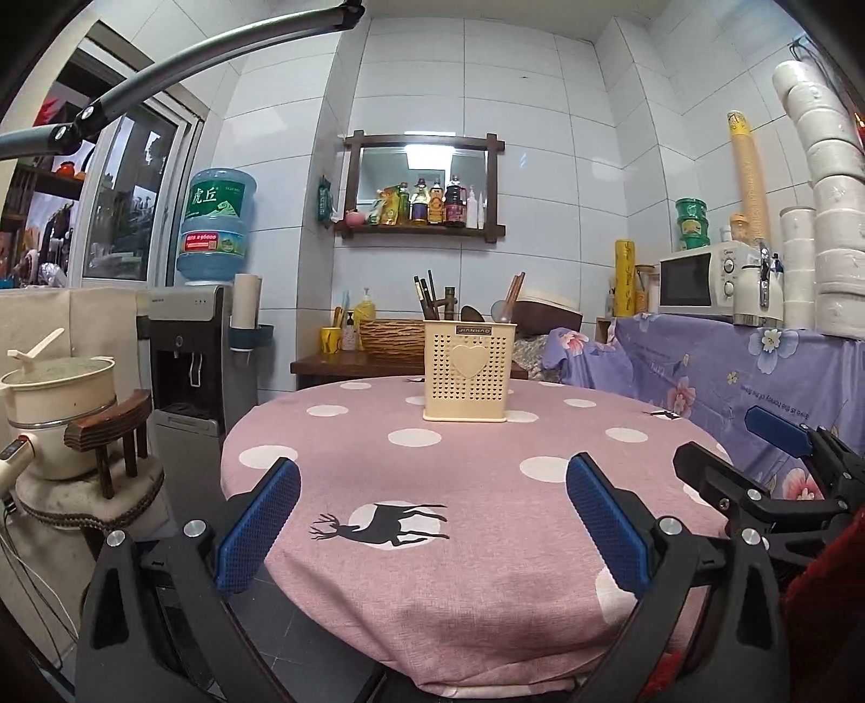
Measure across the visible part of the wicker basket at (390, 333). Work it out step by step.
Actual size ≈ 12.3 cm
Opposite edges: (392, 319), (392, 356)
Apparent size = 356 − 319 = 37 px
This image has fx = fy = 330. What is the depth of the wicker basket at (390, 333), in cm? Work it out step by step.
Depth = focal length × actual size ÷ apparent size = 330 × 12.3 ÷ 37 = 109.7 cm
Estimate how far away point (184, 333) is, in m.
0.807
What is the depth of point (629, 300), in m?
1.267
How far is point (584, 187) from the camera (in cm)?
140.9
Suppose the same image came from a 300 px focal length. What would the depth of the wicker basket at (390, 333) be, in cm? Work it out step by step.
Depth = focal length × actual size ÷ apparent size = 300 × 12.3 ÷ 37 = 99.7 cm
